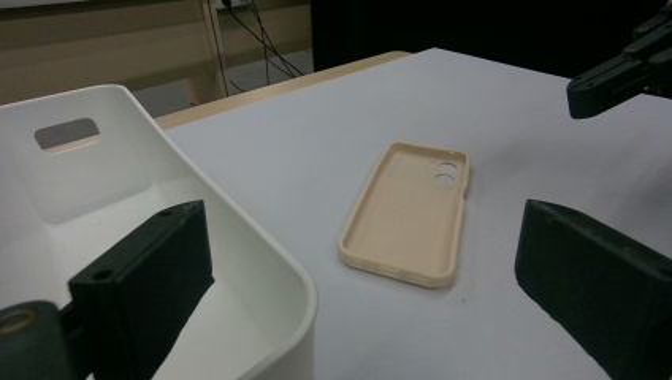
In camera coordinates, the point at x=385, y=333 has a depth of 202 millimetres.
The point at x=385, y=333 and the point at x=414, y=238 sit about 85 millimetres from each other.
The point at x=352, y=27 sits 1435 millimetres from the camera.
